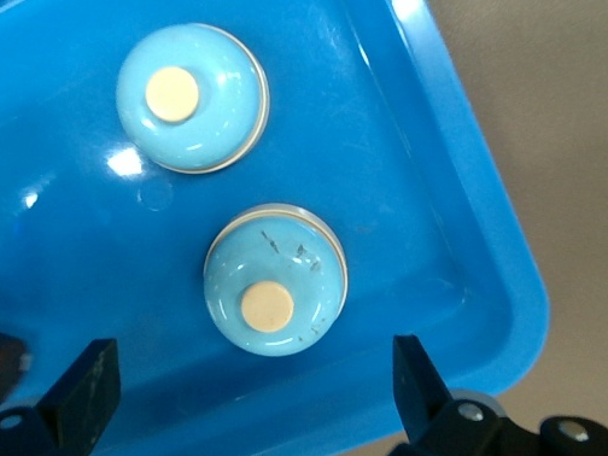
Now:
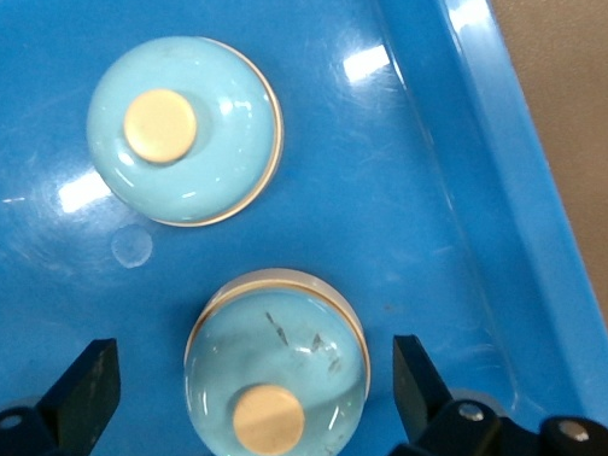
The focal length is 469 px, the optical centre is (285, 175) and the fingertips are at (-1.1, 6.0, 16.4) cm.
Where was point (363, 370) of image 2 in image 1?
[339, 273]
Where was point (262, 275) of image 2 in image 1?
[259, 208]
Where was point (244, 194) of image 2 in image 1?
[239, 144]
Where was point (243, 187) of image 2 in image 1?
[238, 139]
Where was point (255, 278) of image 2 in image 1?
[253, 210]
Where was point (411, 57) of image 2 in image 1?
[365, 29]
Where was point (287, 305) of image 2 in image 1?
[278, 226]
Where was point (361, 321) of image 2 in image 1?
[340, 241]
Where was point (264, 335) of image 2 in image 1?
[261, 247]
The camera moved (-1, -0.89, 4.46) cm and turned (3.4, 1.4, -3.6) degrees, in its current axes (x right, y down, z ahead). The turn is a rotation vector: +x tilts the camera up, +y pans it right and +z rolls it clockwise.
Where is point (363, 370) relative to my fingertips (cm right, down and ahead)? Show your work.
In image 1: (339, 273)
Lens distortion: small
Without the rotation = (339, 273) rotated by (-3.4, -1.4, 3.6) degrees = (321, 305)
Disparity in y = 305 - 370 = -65 px
Pixels from centre = 305 - 175 = 130 px
Depth = (focal length * move down - pixels from centre * move ahead) / disparity = (469 * (-0.89) - 130 * 4.46) / (-65) = (-417.41 - 579.8) / (-65) = -997.21 / (-65) = 15.3 cm
Right of the camera = (x - centre x) * depth / focal length = (363 - 285) * 15.3 / 469 = 2.5 cm
Down from the camera = (y - centre y) * depth / focal length = (370 - 175) * 15.3 / 469 = 6.4 cm
Offset = (right, down, depth) - fingertips = (2.5, 6.4, 15.3) - (-1.1, 6.0, 16.4) = (3.6, 0.4, -1.1) cm
Between the fingers? maybe
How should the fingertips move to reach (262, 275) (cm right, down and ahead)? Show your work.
In image 1: (259, 208)
Lens distortion: small
Without the rotation = (259, 208) rotated by (-3.4, -1.4, 3.6) degrees = (244, 234)
Disparity in y = 234 - 275 = -41 px
Pixels from centre = 234 - 175 = 59 px
Depth = (focal length * move down - pixels from centre * move ahead) / disparity = (469 * (-0.89) - 59 * 4.46) / (-41) = (-417.41 - 263.14) / (-41) = -680.55 / (-41) = 16.6 cm
Right of the camera = (x - centre x) * depth / focal length = (262 - 285) * 16.6 / 469 = -0.8 cm
Down from the camera = (y - centre y) * depth / focal length = (275 - 175) * 16.6 / 469 = 3.5 cm
Offset = (right, down, depth) - fingertips = (-0.8, 3.5, 16.6) - (-1.1, 6.0, 16.4) = (0.3, -2.5, 0.2) cm
Between the fingers? no
